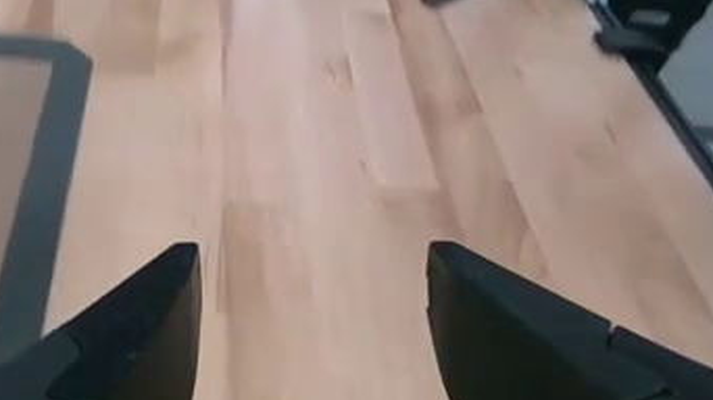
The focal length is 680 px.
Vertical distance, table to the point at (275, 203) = 0.0 cm.
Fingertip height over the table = 20.5 cm.
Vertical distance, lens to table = 29.4 cm.
